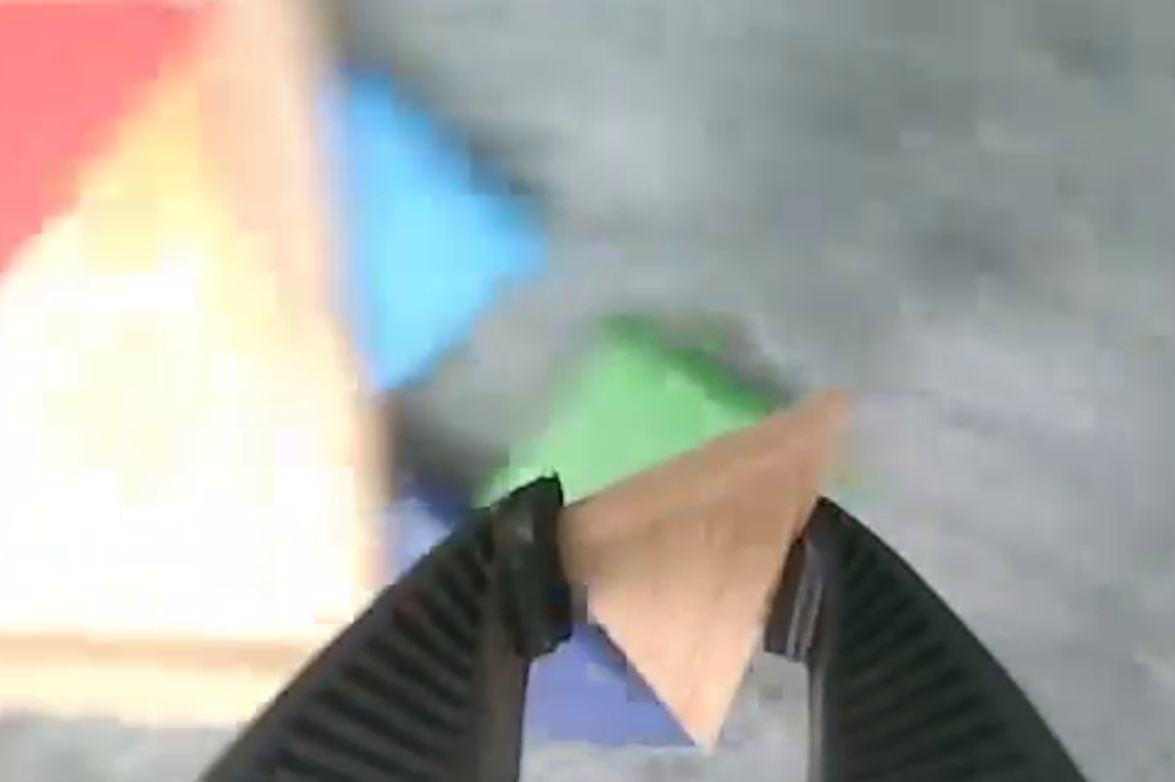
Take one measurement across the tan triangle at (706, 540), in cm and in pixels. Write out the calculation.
Physical span ≈ 2.1 cm
Edges: (595, 493), (779, 571)
Span in pixels = √((779 − 595)² + (571 − 493)²) = 200 px
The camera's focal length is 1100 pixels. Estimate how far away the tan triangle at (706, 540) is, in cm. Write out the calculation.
Distance from the camera = focal length × physical span ÷ span in pixels = 1100 × 2.1 ÷ 200 = 11.6 cm
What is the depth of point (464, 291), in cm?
14.8
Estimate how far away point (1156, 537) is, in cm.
16.8
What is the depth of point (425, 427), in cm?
16.6
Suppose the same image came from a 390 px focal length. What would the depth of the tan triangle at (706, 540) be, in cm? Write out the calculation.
Distance from the camera = focal length × physical span ÷ span in pixels = 390 × 2.1 ÷ 200 = 4.1 cm
